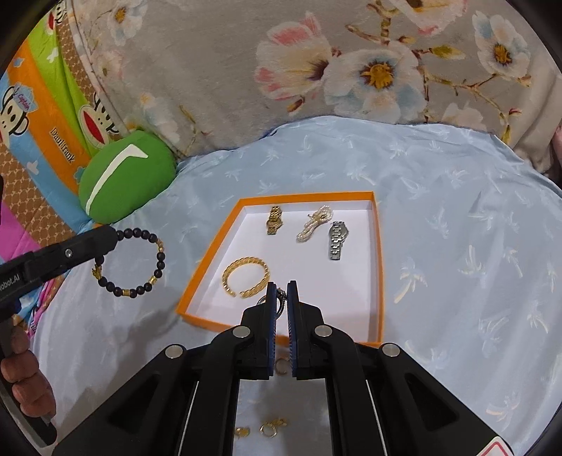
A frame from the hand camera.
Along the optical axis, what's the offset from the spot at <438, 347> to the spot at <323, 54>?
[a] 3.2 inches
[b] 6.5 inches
b
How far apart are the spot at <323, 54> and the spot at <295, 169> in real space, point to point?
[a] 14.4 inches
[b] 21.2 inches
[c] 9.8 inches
c
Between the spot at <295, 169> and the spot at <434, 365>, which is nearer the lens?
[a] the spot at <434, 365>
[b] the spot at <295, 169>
a
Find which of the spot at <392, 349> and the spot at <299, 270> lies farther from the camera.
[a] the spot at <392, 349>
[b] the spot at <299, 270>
b
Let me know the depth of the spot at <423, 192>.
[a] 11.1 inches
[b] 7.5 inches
a
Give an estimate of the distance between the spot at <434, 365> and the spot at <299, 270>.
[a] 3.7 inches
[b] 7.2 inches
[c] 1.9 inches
b
